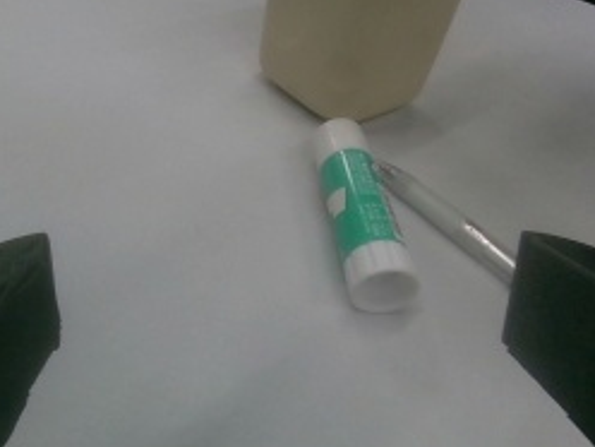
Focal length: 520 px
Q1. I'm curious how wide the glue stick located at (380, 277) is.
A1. 2 cm wide.

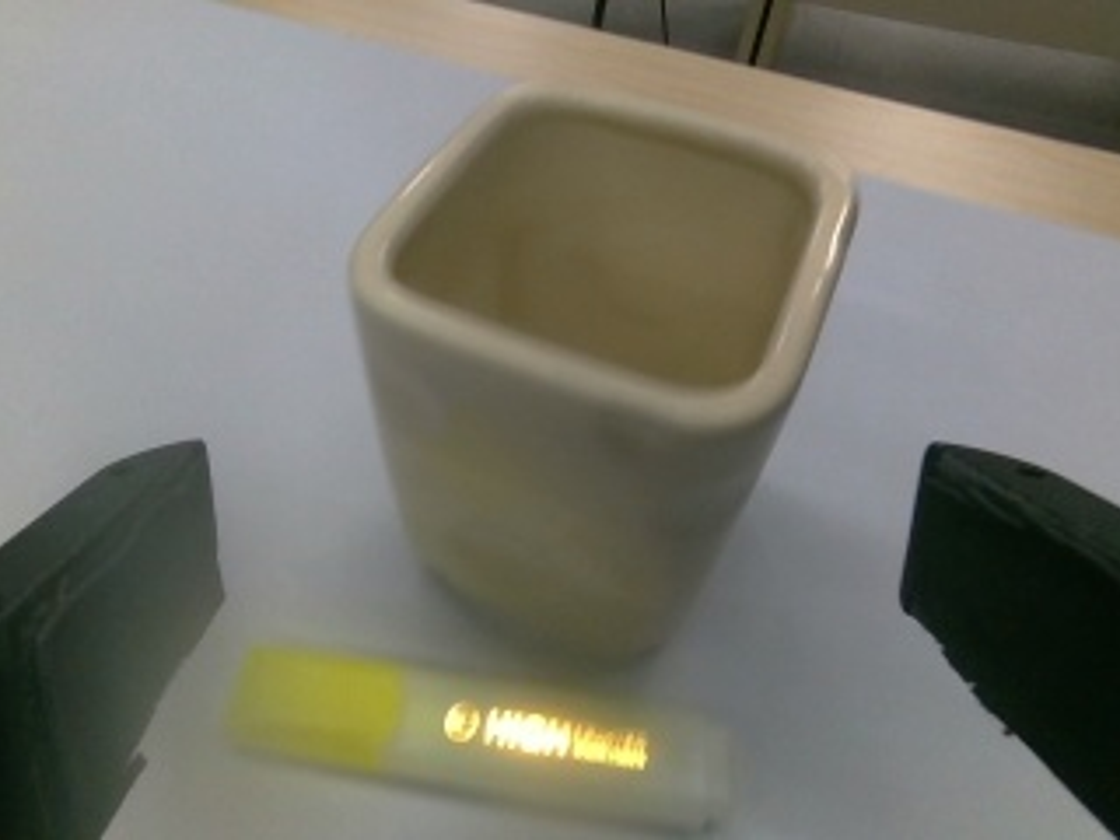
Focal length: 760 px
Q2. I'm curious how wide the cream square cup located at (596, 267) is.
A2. 8 cm wide.

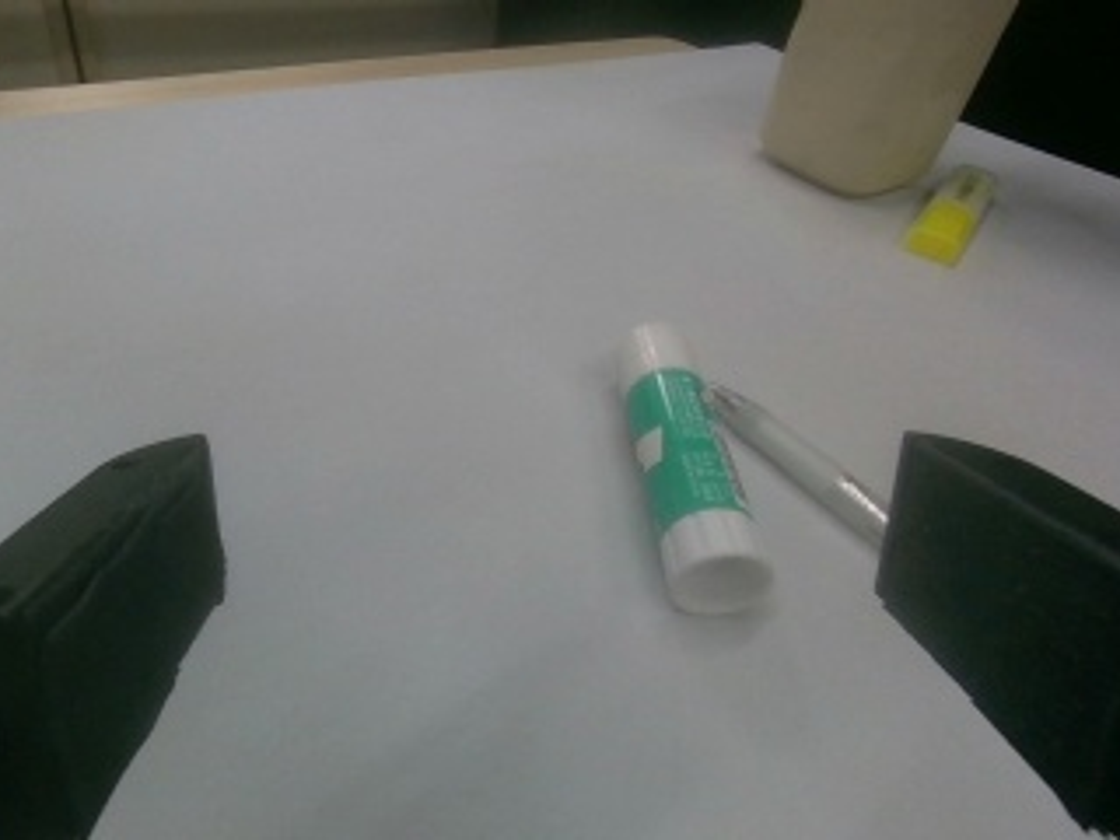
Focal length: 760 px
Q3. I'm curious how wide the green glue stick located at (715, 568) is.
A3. 2 cm wide.

